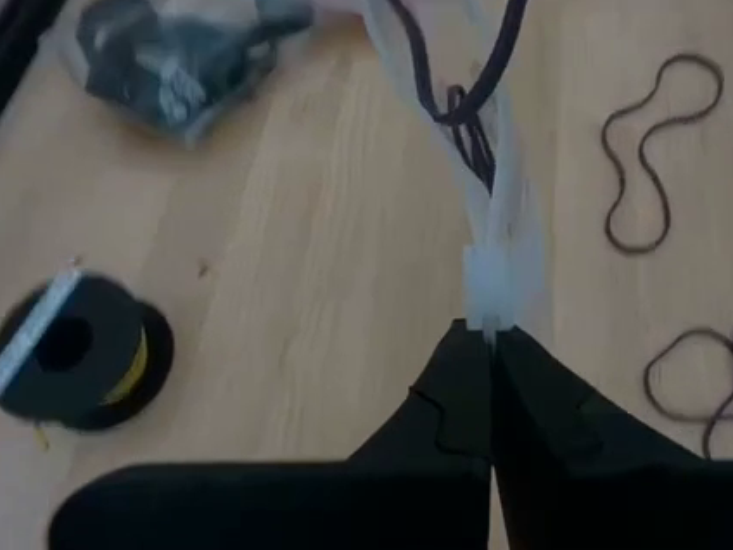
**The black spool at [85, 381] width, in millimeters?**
54 mm.

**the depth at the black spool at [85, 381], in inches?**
9.3 in.

